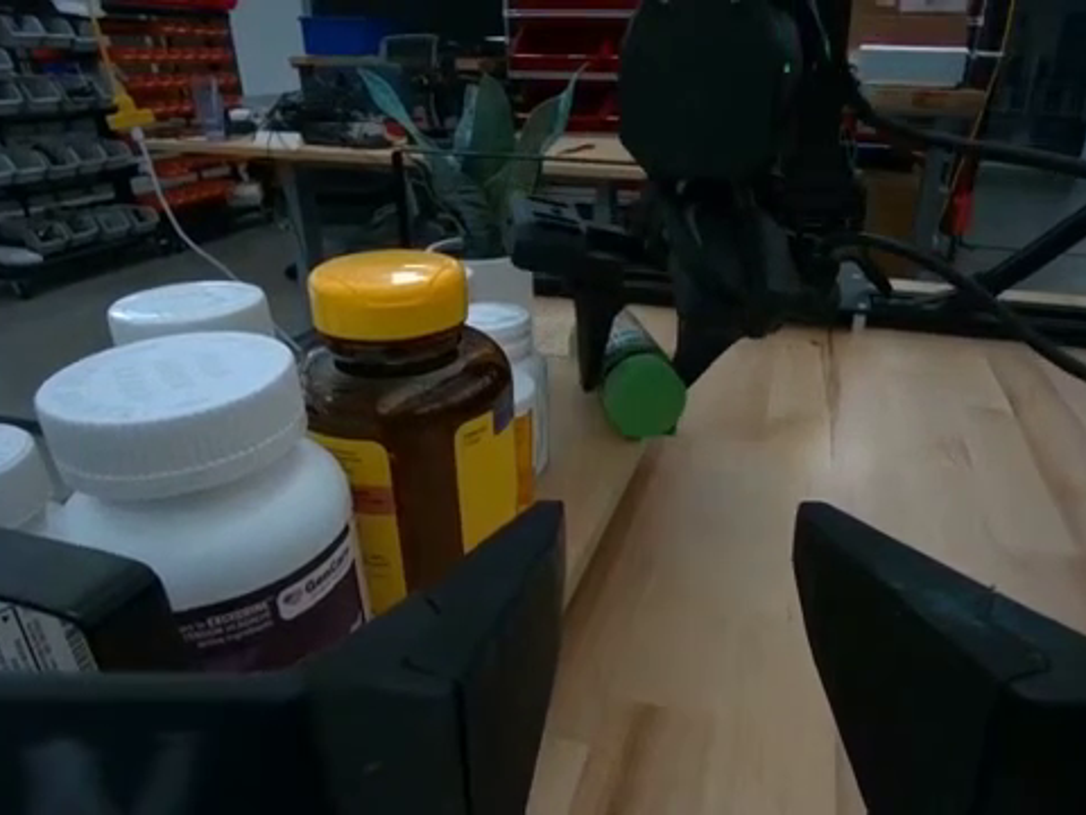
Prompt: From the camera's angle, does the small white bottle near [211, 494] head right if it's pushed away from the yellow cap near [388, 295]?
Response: no

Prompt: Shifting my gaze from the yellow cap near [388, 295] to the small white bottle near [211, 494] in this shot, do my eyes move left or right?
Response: left

